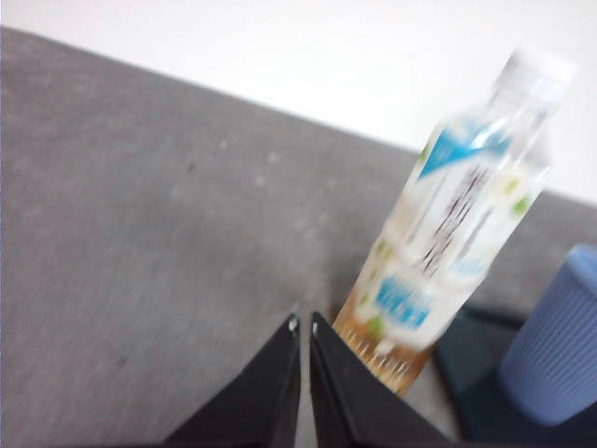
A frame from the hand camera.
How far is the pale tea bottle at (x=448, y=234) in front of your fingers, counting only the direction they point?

Estimated 0.093 meters.

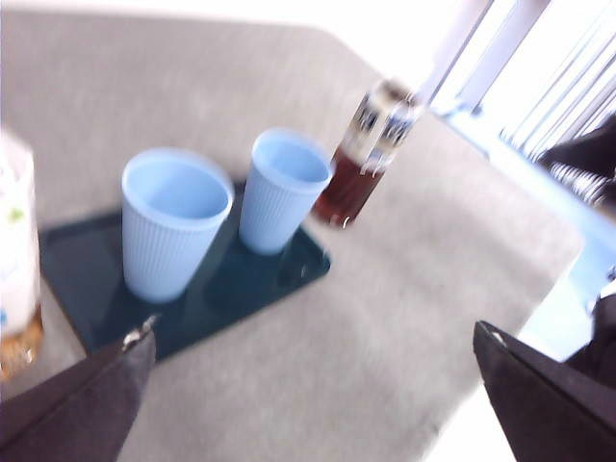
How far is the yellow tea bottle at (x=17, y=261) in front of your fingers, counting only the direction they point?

Estimated 0.134 meters.

